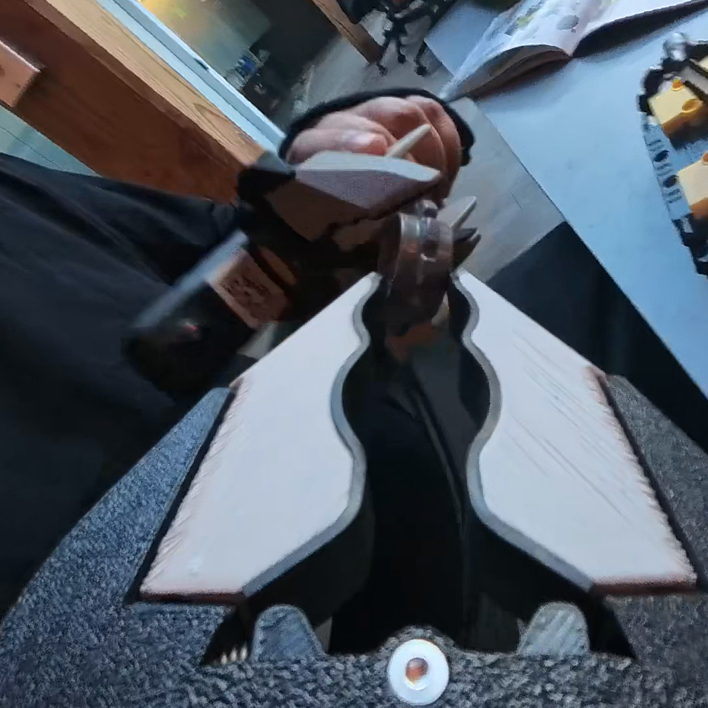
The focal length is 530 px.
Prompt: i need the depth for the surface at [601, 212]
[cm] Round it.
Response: 24

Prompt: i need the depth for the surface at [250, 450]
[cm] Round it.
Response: 8

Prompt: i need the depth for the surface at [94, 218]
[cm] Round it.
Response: 40

